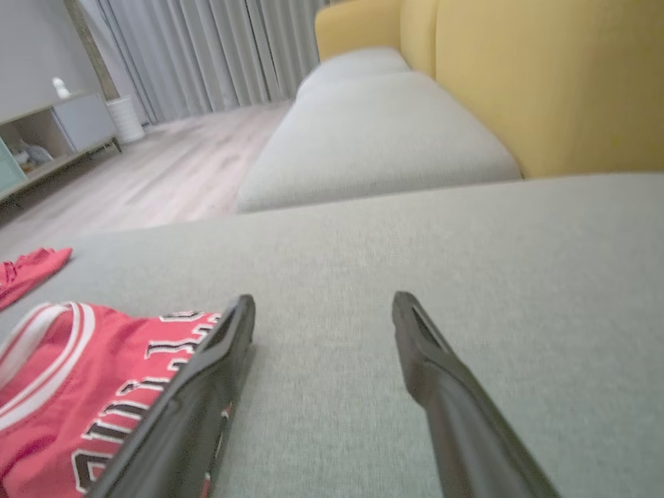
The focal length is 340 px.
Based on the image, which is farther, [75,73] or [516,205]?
[75,73]

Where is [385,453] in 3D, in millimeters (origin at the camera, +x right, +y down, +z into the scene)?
(33, 125, 200)

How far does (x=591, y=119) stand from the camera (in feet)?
1.72

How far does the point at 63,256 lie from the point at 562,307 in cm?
60.5

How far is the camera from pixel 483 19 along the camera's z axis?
866 mm

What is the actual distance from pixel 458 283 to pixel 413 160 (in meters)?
0.41

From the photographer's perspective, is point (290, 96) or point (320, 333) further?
point (290, 96)

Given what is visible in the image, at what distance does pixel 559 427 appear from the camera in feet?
0.64

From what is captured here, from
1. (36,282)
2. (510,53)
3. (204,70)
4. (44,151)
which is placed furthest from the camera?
(204,70)

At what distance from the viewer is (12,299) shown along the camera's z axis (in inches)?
15.92

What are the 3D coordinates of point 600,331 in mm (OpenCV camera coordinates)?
(190, 59, 240)

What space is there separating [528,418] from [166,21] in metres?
4.19

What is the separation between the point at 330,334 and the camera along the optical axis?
0.27m

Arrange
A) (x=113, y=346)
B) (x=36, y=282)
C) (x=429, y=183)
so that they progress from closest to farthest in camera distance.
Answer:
(x=113, y=346) → (x=36, y=282) → (x=429, y=183)

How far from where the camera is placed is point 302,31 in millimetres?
3322

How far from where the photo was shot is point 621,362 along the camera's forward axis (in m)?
0.22

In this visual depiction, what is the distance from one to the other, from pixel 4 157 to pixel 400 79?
2208 millimetres

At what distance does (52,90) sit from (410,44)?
2667 millimetres

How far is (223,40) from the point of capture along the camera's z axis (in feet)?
11.06

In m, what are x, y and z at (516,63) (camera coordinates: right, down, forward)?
(0.352, -0.353, 0.684)

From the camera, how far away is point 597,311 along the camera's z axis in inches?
10.00

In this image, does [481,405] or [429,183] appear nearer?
[481,405]

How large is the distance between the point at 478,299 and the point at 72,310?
34.7cm
